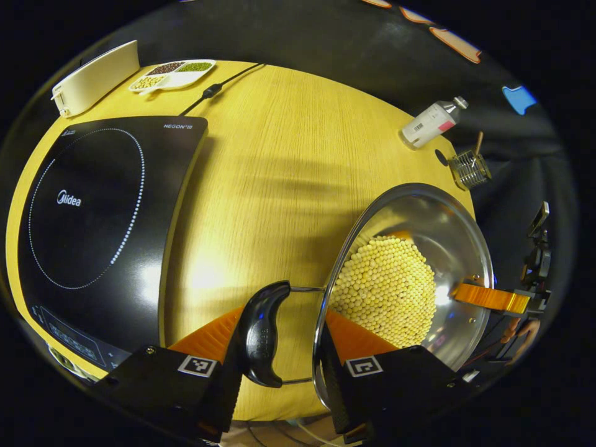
How much distance separates the camera from the shiny steel pot at x=444, y=217? Use a full sentence.
=> The distance from the camera to the shiny steel pot at x=444, y=217 comes out to 18.3 cm.
Compute the depth of the spot at x=288, y=208 in camera coordinates. Use a full sentence.
=> From the viewpoint of this photo, the spot at x=288, y=208 is 23.0 cm away.
Depth estimate for the spot at x=350, y=113, please. Use a full sentence.
=> The spot at x=350, y=113 appears at a camera distance of 31.9 cm.
How much further from the lens than the spot at x=230, y=246 is the spot at x=332, y=252? Use a full sentence.
=> The distance from the camera to the spot at x=332, y=252 exceeds that to the spot at x=230, y=246 by 3.1 cm.
The spot at x=329, y=224 vs the spot at x=146, y=314: is the first one farther from the camera? Answer yes or no.
=> Yes
what depth is the spot at x=307, y=349 at
Use a full sentence.
=> The range from the camera to the spot at x=307, y=349 is 18.4 cm.
